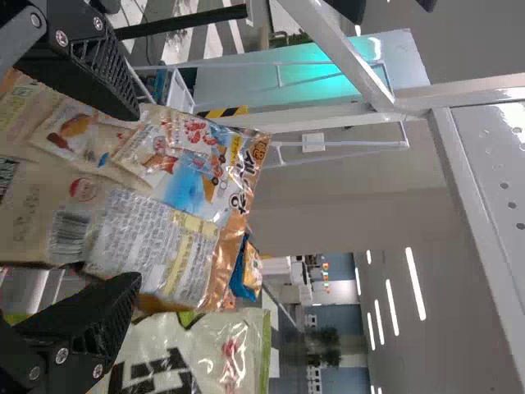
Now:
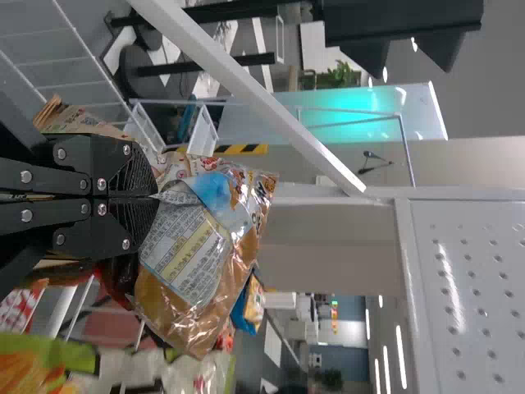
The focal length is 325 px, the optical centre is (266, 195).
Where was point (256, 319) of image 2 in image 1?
[255, 285]
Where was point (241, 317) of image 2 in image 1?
[240, 284]
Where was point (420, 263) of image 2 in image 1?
[476, 177]
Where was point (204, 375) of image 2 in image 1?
[234, 338]
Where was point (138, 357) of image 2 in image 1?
[143, 324]
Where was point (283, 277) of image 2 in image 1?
[276, 242]
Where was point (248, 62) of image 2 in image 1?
[218, 17]
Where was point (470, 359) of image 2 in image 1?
out of view
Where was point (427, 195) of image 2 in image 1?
[470, 101]
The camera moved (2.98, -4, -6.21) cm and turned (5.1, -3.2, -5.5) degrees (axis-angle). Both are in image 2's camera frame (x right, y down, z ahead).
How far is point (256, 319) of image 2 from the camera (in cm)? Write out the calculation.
In image 1: (255, 285)
Lens distortion: small
Corrected for the turn = (255, 285) rotated by (-5.1, 3.2, 5.5) degrees = (263, 316)
Disparity in x = 263 − 256 = 7 px, too small to triangulate
Estimated depth ≈ 144.4 cm
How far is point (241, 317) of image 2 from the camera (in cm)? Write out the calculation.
In image 1: (240, 284)
Lens distortion: small
Corrected for the turn = (240, 284) rotated by (-5.1, 3.2, 5.5) degrees = (248, 313)
Disparity in x = 248 − 241 = 7 px, too small to triangulate
Estimated depth ≈ 137.0 cm
